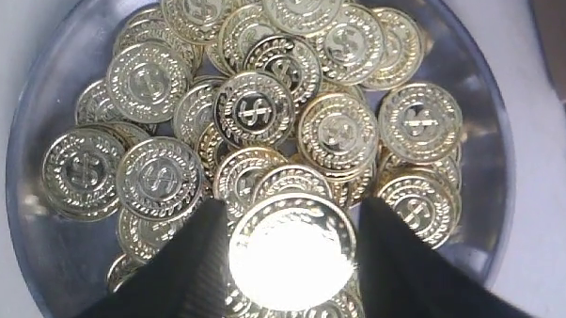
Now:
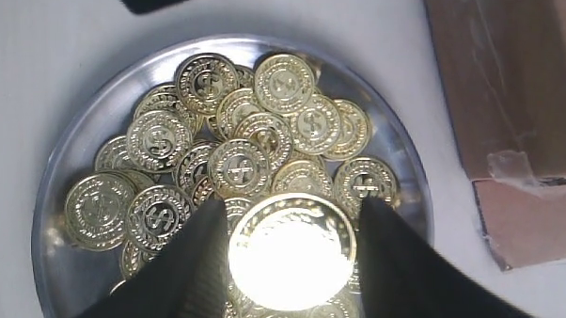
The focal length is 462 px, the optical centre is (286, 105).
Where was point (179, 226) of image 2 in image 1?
[184, 186]
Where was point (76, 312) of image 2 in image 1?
[74, 294]
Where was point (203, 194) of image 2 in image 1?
[211, 145]
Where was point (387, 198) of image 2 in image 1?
[451, 135]
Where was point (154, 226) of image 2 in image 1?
[153, 188]
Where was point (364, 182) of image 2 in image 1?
[418, 116]
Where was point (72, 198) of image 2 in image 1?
[49, 160]
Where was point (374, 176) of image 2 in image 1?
[432, 106]
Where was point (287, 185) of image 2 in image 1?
[317, 127]
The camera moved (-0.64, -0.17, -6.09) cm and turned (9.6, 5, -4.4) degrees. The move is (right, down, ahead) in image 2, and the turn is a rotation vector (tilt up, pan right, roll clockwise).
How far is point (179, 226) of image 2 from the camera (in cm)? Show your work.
Match in image 1: (184, 186)
Lens distortion: small
Without the rotation = (184, 186) rotated by (-9.6, -5, 4.4) degrees = (126, 262)
Disparity in x = 126 - 179 = -53 px
Pixels from centre = 126 - 286 = -160 px
Depth = (focal length × move right - pixels from centre × move ahead) / disparity = (462 × (-0.64) - (-160) × (-6.09)) / (-53) = (-295.68 - 974.4) / (-53) = -1270.08 / (-53) = 24.0 cm
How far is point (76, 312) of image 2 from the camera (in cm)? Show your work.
Match in image 1: (74, 294)
Lens distortion: small
Without the rotation = (74, 294) rotated by (-9.6, -5, 4.4) degrees = (-18, 383)
Disparity in x = -18 - 76 = -94 px
Pixels from centre = -18 - 286 = -304 px
Depth = (focal length × move right - pixels from centre × move ahead) / disparity = (462 × (-0.64) - (-304) × (-6.09)) / (-94) = (-295.68 - 1851.36) / (-94) = -2147.04 / (-94) = 22.8 cm
